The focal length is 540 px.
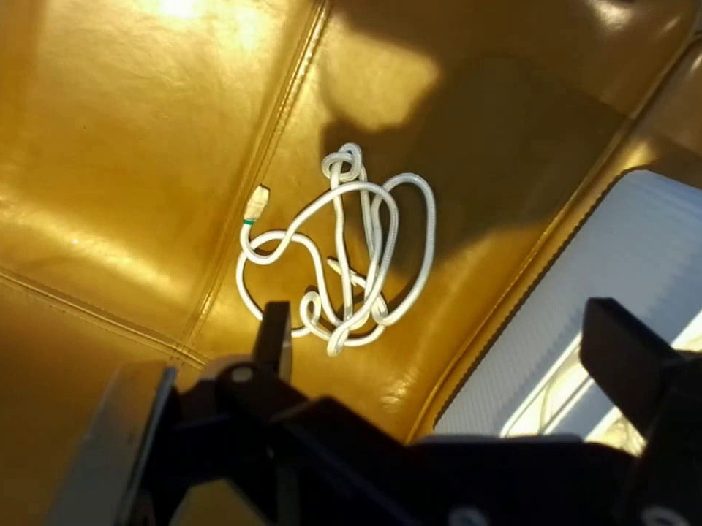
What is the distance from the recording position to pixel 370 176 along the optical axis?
0.403 m

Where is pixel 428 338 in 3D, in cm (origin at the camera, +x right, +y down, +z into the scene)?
(6.4, 6.2, 44.0)

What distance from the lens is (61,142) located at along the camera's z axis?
16.20 inches

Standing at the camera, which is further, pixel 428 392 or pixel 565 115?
pixel 428 392

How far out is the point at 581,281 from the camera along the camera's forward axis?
345mm

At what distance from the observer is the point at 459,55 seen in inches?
14.51

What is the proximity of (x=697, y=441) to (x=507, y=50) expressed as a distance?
32.9 cm

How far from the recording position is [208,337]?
45.5cm

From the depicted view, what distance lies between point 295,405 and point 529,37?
1.109ft

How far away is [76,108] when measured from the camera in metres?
0.402

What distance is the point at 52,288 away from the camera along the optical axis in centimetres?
43.6

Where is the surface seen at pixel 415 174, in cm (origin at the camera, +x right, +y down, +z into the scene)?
(4.8, -6.5, 39.7)

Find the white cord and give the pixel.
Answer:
(342, 240)

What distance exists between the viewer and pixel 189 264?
17.42 inches

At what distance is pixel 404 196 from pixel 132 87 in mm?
218

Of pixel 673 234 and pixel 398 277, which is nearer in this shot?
pixel 673 234

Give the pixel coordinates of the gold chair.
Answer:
(124, 161)

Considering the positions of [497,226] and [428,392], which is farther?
[428,392]

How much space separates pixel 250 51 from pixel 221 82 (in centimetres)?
3.1
